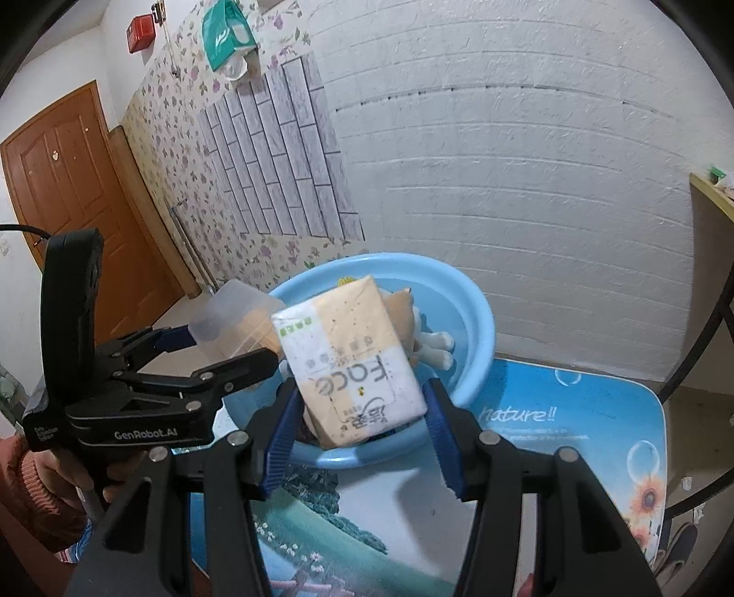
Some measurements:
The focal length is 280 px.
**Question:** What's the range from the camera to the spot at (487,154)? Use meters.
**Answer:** 0.497 m

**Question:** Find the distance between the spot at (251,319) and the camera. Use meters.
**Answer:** 0.170 m

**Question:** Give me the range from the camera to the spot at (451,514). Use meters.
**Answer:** 0.179 m

